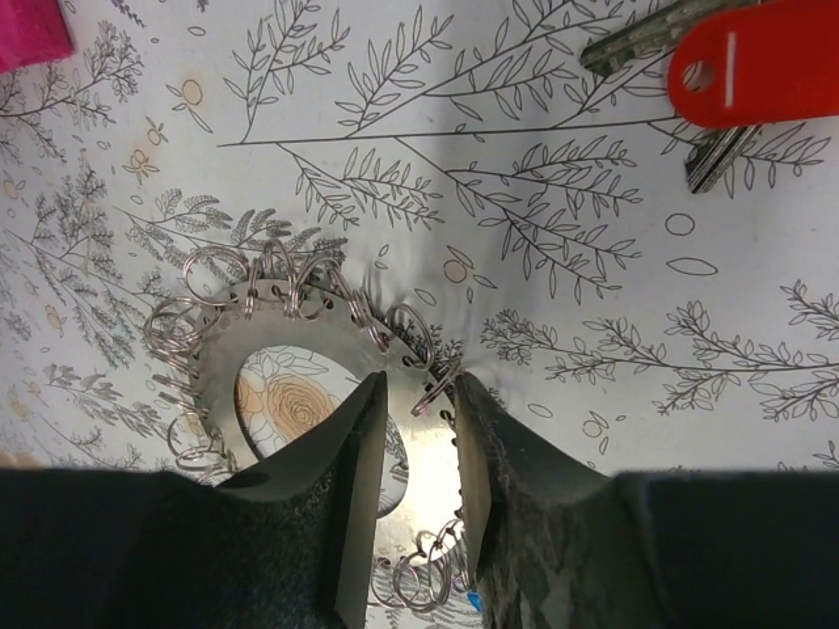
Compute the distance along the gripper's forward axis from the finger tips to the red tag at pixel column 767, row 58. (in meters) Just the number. 0.020
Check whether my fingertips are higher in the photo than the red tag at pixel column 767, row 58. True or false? False
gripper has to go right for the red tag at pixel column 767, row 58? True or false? True
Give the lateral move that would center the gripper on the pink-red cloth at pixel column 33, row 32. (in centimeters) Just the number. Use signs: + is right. -13.5
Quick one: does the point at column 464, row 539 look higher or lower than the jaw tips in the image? Lower
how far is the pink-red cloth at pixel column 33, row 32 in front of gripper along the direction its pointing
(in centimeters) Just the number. 10.7
